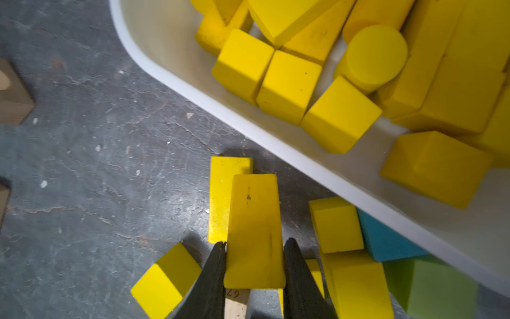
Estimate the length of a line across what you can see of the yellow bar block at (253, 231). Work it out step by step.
Actual span ~ 2.8 cm
Endpoints: (228, 231), (281, 231)
Span in the image = 281 - 228 = 53 px
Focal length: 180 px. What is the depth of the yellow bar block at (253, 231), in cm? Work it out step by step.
Distance from the camera = focal length * actual span / span in the image = 180 * 2.8 / 53 = 9.5 cm
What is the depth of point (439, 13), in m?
0.093
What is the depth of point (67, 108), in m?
0.171
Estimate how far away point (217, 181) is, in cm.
12.9
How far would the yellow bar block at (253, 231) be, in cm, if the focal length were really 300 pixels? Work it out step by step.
Distance from the camera = focal length * actual span / span in the image = 300 * 2.8 / 53 = 15.8 cm
